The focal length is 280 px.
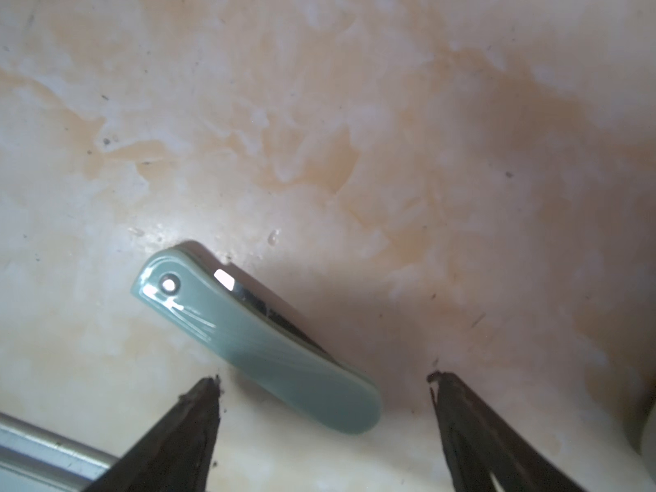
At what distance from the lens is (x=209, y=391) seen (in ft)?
0.301

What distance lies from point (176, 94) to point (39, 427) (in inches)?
5.32

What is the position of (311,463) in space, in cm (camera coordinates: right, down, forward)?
(-0.7, 8.4, 11.5)

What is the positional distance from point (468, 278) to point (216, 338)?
94 millimetres

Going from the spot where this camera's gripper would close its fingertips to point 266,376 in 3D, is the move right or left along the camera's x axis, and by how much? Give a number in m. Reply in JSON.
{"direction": "left", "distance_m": 0.022}

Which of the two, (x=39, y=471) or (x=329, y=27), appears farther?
(x=39, y=471)

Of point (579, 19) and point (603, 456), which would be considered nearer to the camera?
point (579, 19)

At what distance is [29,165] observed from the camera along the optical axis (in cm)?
9.3

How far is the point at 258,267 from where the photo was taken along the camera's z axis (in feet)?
0.329

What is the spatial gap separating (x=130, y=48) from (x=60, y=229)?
64mm

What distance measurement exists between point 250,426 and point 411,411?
0.065 metres

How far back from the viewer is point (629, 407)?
0.112 meters

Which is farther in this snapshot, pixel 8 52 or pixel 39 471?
pixel 39 471

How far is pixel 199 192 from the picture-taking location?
0.314ft

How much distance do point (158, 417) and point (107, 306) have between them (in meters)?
0.046

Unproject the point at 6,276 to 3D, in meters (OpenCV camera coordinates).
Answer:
(-0.119, 0.011, 0.100)

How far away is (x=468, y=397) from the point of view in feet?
0.272

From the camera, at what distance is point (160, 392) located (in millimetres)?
108

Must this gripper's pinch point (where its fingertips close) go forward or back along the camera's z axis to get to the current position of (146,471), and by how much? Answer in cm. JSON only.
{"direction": "back", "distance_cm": 3.2}

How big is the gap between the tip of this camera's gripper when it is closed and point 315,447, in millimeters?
33

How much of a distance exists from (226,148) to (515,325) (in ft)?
0.398

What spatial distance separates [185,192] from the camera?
96mm

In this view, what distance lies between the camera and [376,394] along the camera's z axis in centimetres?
10.3

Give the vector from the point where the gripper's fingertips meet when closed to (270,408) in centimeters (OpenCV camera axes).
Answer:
(-2.2, 1.1, 1.4)

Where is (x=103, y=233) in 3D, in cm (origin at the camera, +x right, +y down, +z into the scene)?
(-8.1, -0.4, 9.8)
